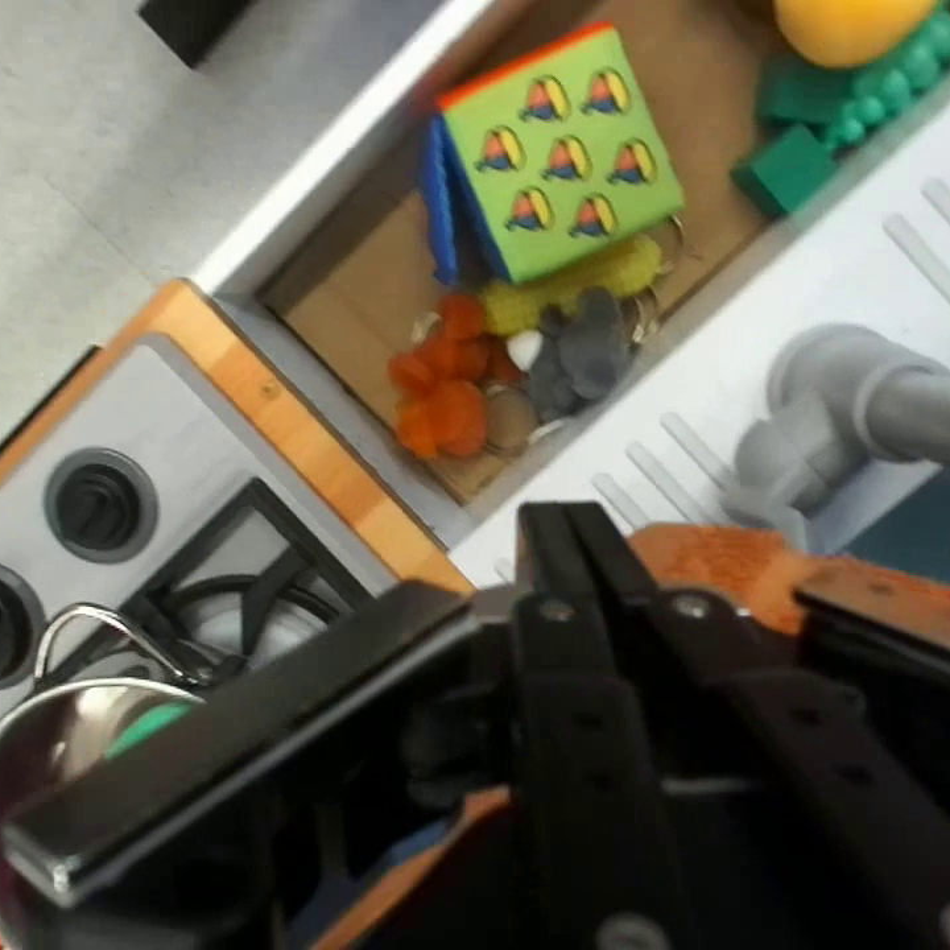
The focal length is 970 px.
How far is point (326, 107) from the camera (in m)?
0.921
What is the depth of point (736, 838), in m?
0.093
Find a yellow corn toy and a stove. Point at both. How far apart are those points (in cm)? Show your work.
Yellow corn toy: pixel (626, 265), depth ~ 42.6 cm
Stove: pixel (151, 519), depth ~ 38.8 cm
Difference across the image ~ 22.7 cm
Depth difference = 42.6 - 38.8 = 3.8 cm
Straight-line distance = sqrt(difference across the image**2 + depth difference**2) = sqrt(22.7**2 + 3.8**2) = 23.0 cm
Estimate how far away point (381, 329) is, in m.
0.459
